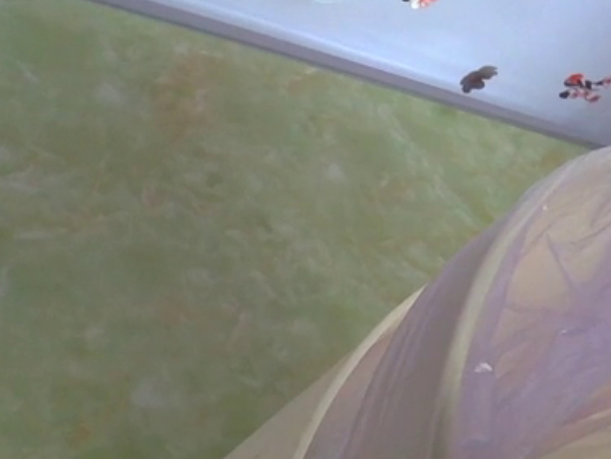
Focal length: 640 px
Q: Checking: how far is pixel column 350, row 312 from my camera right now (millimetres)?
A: 469 millimetres
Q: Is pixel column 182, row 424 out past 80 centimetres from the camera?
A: no
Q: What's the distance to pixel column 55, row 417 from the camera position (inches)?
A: 13.3 inches
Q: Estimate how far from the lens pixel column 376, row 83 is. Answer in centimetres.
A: 62.7 centimetres
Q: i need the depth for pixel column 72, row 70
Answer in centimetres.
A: 46.2 centimetres
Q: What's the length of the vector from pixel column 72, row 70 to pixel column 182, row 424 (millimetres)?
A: 259 millimetres
